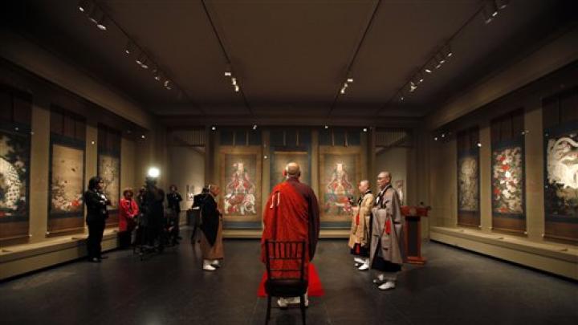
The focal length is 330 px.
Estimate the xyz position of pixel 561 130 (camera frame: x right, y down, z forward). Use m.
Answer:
(4.33, -0.51, 5.22)

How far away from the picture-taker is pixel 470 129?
26.3ft

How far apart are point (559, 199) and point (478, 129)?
9.12 ft

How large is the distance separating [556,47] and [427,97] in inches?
138

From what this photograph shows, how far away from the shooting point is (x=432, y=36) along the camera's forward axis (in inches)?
202

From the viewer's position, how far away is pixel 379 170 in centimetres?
994

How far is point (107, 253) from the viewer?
23.0 feet

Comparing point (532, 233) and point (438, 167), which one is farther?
point (438, 167)

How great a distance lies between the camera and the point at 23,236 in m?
5.28

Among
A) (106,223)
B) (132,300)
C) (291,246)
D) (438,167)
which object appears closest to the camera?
(291,246)

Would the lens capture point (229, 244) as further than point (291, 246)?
Yes

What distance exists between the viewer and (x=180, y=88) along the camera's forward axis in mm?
7703

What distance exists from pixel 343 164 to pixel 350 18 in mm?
5703

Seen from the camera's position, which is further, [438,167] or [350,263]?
[438,167]

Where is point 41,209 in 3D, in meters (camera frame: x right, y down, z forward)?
(-4.28, 0.80, 5.68)

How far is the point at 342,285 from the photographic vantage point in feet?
15.0

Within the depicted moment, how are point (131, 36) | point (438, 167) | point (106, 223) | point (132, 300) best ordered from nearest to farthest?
point (132, 300) → point (131, 36) → point (106, 223) → point (438, 167)

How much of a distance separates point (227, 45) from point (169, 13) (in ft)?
3.79

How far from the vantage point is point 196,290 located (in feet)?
14.4

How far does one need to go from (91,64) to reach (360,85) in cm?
552

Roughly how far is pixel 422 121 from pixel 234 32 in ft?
22.5

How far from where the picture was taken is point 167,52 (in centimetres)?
577

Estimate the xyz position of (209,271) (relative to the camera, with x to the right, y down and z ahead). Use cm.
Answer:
(-130, 180, 543)
